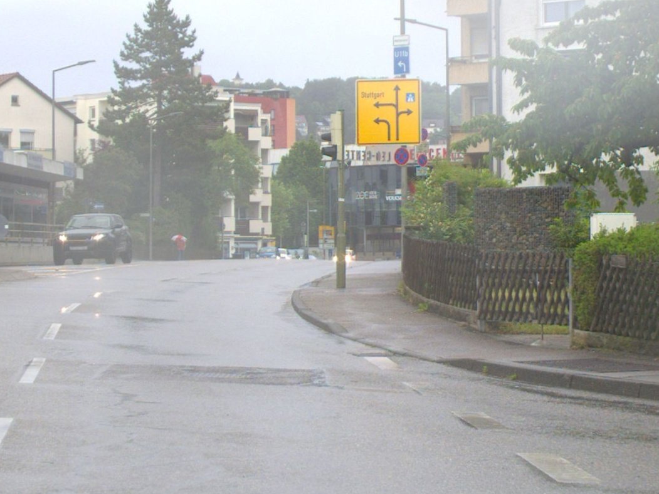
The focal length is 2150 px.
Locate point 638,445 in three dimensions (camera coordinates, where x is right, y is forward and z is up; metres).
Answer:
(2.02, 14.09, -1.28)

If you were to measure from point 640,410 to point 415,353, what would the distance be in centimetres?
633

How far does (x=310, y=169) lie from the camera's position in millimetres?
48645

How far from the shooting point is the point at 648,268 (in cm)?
2120

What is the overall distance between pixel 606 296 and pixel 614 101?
21.0 feet

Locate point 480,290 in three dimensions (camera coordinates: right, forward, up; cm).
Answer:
(185, 2649, -53)

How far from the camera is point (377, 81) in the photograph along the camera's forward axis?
48794 mm

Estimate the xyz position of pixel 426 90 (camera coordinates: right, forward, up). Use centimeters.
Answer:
(219, 4853, 352)

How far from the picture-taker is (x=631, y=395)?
60.0 feet

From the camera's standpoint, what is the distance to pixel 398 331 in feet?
82.2

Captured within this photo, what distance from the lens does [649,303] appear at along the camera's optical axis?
21234 millimetres

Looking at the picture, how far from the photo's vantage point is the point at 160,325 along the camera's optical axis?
1028 inches

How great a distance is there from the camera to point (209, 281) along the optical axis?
1915 inches

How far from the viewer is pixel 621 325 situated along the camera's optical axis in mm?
21792
